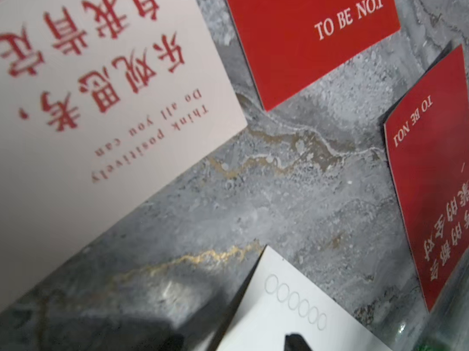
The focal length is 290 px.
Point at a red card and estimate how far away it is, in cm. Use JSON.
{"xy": [428, 136], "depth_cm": 17.7}
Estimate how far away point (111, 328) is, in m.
0.09
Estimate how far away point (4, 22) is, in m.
0.07
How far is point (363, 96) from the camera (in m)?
0.14
